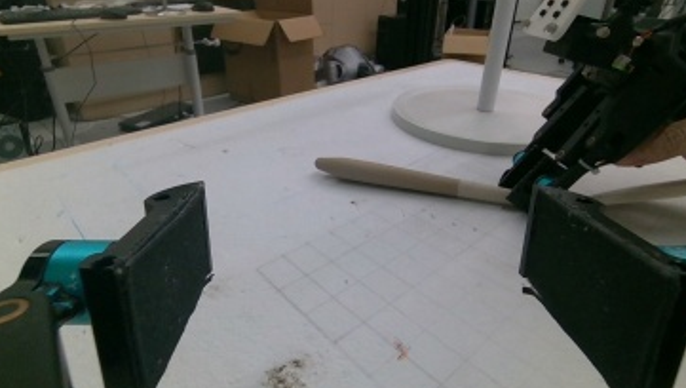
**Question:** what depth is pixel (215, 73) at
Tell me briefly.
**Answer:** The distance from the camera to pixel (215, 73) is 8.4 feet.

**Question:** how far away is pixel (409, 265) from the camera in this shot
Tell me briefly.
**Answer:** The camera sees pixel (409, 265) at a depth of 0.8 feet.

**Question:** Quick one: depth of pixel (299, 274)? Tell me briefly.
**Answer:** The camera is separated from pixel (299, 274) by 0.8 feet.

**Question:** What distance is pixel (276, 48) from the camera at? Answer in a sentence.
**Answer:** The distance from the camera to pixel (276, 48) comes out to 7.2 feet.

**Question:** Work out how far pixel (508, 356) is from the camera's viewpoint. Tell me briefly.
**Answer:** Pixel (508, 356) appears at a camera distance of 0.7 feet.

